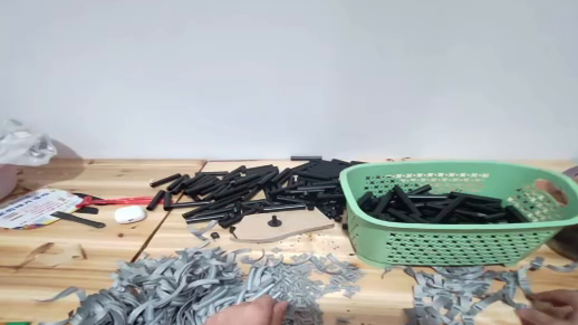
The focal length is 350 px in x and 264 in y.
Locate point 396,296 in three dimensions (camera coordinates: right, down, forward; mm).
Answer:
(134, 217, 399)

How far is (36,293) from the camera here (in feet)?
1.333

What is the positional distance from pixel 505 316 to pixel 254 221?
37.5 cm

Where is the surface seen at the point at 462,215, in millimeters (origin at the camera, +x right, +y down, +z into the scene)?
(239, 98, 484)

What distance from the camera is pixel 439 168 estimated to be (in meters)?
0.555

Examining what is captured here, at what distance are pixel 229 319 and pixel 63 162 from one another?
796mm

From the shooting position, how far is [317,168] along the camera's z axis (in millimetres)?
761

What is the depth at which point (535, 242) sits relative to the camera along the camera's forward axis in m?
0.411

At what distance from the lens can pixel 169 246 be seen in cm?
50.7

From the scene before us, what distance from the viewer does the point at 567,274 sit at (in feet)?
1.444

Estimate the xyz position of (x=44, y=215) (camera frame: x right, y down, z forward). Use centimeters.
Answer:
(-45.3, 12.7, 61.0)

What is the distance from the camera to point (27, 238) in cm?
53.7

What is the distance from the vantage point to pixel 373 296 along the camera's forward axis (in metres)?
0.402

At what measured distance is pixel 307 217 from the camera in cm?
56.8
